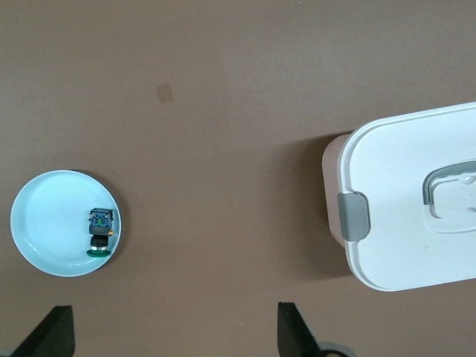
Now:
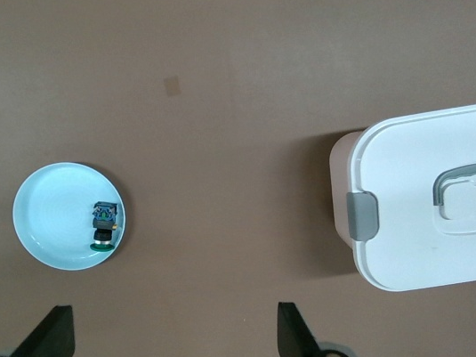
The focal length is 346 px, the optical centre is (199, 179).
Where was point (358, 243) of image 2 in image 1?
[350, 243]
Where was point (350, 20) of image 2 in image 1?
[339, 25]
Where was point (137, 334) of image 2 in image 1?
[135, 339]
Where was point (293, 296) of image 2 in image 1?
[290, 298]
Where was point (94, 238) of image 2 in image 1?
[91, 244]
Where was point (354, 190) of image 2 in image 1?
[344, 190]
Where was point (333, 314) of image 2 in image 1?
[330, 316]
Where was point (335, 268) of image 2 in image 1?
[332, 270]
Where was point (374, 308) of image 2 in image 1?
[371, 309]
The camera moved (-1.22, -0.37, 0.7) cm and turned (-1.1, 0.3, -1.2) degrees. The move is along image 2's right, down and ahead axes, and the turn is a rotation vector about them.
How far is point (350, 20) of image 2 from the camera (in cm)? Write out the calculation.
Match in image 1: (339, 25)
Lens distortion: small
With the camera's turn undone = (339, 25) rotated by (1.1, -0.3, 1.2) degrees = (341, 20)
Shift in x = 341 − 350 = -9 px, too small to triangulate
Estimated depth ≈ 54.9 cm
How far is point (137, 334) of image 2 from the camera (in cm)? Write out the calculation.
Match in image 1: (135, 339)
Lens distortion: small
With the camera's turn undone = (135, 339) rotated by (1.1, -0.3, 1.2) degrees = (130, 330)
Shift in x = 130 − 137 = -7 px, too small to triangulate
Estimated depth ≈ 63.0 cm
